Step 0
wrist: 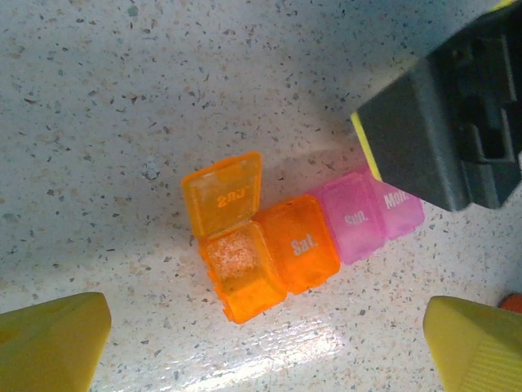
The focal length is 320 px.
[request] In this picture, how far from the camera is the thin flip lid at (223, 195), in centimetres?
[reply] approximately 13.2cm
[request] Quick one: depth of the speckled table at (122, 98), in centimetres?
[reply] approximately 13.9cm
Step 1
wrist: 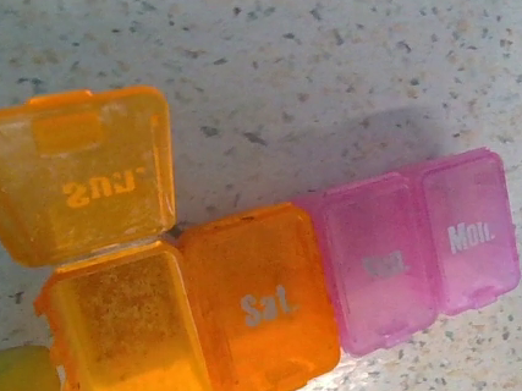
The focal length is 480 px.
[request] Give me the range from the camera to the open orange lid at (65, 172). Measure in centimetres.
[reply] approximately 7.7cm
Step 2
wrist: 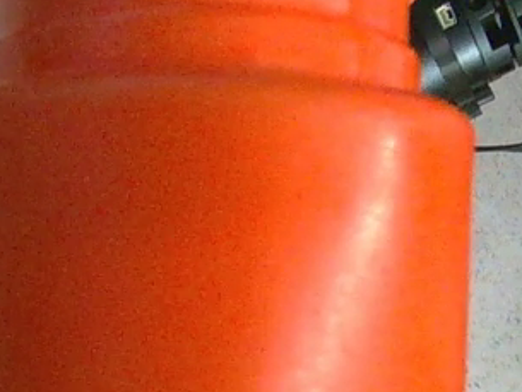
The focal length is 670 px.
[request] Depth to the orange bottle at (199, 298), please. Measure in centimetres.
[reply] approximately 4.5cm
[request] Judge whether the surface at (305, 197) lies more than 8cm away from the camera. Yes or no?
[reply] no
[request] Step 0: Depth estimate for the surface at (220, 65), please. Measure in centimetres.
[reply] approximately 15.4cm
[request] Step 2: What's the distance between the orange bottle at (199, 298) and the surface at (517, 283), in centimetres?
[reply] approximately 43.1cm
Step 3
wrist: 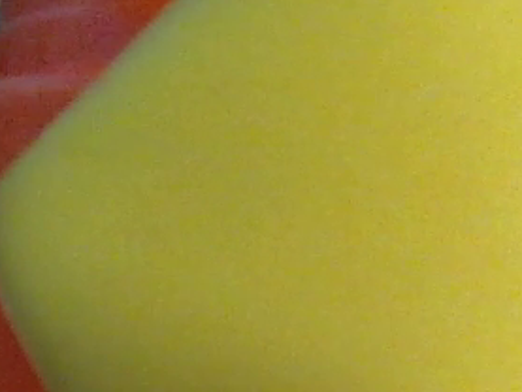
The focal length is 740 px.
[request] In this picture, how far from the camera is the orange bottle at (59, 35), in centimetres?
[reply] approximately 5.1cm
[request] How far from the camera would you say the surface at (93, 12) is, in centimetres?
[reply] approximately 5.0cm
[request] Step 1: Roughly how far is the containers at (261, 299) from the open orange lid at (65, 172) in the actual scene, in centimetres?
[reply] approximately 4.8cm
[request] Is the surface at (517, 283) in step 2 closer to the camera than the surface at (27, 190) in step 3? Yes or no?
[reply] no
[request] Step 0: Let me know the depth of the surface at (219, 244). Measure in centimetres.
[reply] approximately 13.4cm
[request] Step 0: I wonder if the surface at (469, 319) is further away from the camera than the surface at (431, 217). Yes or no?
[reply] no
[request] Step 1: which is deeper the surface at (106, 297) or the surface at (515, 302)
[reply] the surface at (515, 302)
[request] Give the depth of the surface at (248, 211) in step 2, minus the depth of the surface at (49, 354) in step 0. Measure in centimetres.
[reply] -2.4cm
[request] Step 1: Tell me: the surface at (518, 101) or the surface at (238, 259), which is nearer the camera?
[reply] the surface at (238, 259)
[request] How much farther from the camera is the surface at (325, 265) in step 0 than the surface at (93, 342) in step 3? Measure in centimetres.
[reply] 10.3cm
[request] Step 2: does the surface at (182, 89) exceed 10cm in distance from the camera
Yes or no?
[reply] no
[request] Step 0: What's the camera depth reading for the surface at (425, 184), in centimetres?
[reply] approximately 12.4cm
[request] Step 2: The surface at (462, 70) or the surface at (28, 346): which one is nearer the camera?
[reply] the surface at (28, 346)
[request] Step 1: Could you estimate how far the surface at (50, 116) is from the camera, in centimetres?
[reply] approximately 7.1cm
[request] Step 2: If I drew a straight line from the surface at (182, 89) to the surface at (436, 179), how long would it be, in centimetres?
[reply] approximately 2.1cm
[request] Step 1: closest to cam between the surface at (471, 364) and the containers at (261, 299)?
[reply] the containers at (261, 299)
